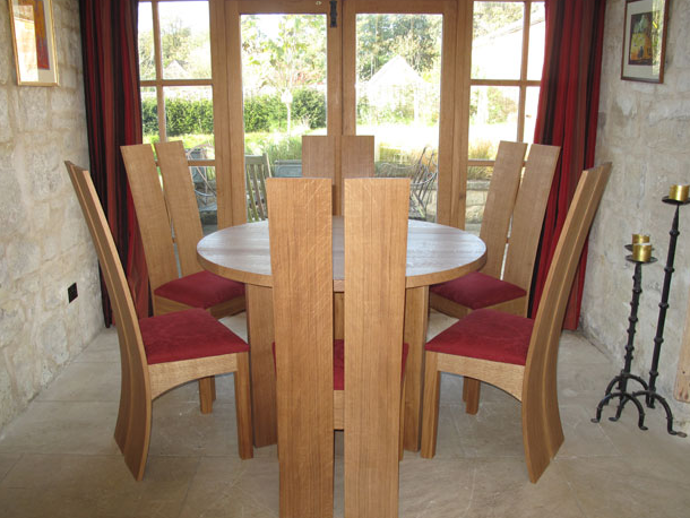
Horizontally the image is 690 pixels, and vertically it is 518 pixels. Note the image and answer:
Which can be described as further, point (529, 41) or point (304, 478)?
point (529, 41)

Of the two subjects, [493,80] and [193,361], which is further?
[493,80]

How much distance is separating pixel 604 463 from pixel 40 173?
2.86m

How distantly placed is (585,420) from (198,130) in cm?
272

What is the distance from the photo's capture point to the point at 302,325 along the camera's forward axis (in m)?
1.99

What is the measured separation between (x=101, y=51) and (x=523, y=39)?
2.44 meters

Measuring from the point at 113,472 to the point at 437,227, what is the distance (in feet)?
5.74

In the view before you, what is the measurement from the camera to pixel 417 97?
4027 mm

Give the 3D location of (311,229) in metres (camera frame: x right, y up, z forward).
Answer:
(-0.09, 0.08, 1.87)

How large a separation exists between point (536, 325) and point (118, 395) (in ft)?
6.56

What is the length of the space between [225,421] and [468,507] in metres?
1.16

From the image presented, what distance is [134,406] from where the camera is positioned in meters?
2.50

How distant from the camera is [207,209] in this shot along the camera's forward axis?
4.12 metres

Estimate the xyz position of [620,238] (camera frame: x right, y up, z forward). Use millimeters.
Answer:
(1475, 112, 3522)

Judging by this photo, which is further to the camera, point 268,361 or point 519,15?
point 519,15

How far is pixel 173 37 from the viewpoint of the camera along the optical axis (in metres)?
3.93

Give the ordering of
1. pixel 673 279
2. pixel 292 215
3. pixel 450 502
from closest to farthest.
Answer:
pixel 292 215, pixel 450 502, pixel 673 279

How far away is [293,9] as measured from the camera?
12.8 feet

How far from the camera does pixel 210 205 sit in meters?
4.11

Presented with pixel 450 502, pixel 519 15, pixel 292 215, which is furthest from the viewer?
pixel 519 15

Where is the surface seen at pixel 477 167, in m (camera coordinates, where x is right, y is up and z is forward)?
(0.82, 0.56, 4.09)

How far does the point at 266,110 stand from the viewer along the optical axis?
4030 millimetres

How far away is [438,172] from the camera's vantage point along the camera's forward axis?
4.11 metres
